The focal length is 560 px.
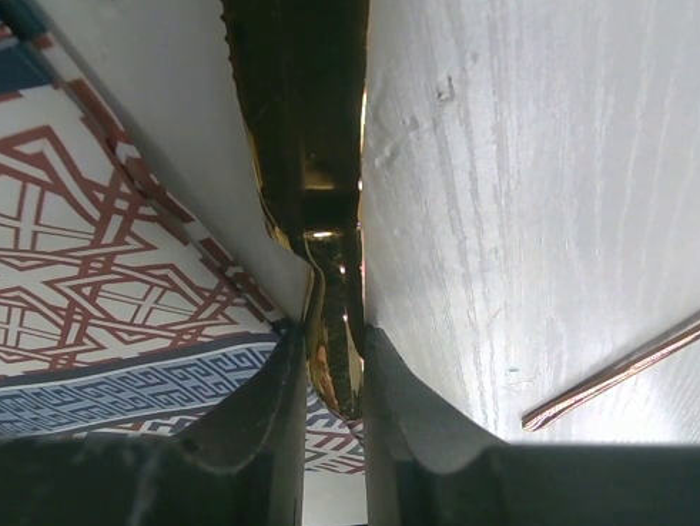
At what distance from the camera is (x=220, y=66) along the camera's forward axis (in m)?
0.080

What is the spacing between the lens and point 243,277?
0.123m

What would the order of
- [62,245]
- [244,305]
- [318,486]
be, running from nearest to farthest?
1. [62,245]
2. [244,305]
3. [318,486]

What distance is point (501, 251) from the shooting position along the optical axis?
12.5cm

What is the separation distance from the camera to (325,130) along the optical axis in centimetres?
8.9

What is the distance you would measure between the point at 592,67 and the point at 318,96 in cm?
4.2

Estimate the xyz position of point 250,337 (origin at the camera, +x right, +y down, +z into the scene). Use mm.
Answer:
(-26, 20, 147)

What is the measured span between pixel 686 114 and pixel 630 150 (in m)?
0.010

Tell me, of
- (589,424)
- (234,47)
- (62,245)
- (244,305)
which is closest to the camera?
(234,47)

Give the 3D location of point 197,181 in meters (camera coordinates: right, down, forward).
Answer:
(-0.027, -0.014, 0.099)

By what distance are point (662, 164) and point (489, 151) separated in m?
0.034

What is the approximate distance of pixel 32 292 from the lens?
123 mm

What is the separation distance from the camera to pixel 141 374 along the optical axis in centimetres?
16.2

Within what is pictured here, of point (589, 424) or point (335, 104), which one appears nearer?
point (335, 104)

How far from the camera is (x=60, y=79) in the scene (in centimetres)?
7.8

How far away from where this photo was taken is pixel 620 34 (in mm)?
81

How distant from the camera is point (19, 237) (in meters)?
0.105

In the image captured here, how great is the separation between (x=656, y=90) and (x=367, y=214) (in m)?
0.054

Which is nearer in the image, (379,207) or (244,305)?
(379,207)

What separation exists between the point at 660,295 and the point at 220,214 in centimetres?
11.5

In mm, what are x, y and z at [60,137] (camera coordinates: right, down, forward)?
(-45, -20, 86)

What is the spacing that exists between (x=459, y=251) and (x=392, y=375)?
3.5cm
